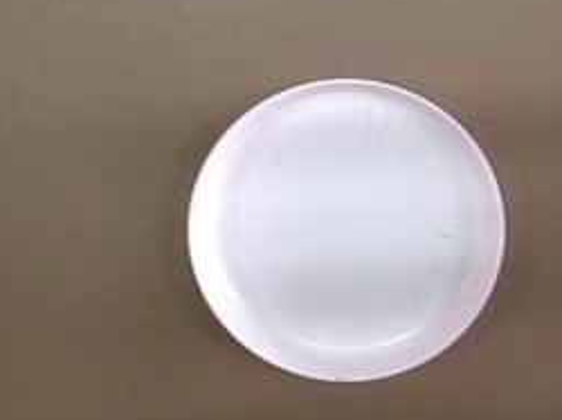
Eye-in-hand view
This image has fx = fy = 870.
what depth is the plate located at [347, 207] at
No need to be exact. 21 in.
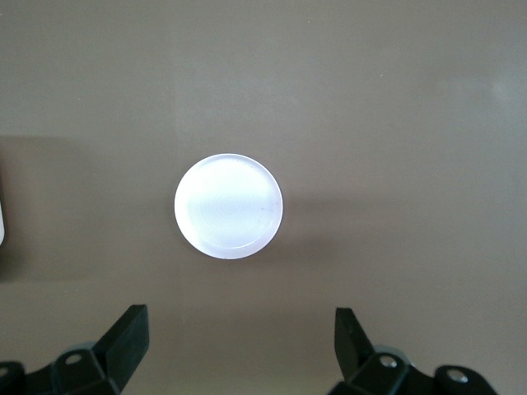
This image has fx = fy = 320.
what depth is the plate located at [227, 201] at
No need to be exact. 22 in.
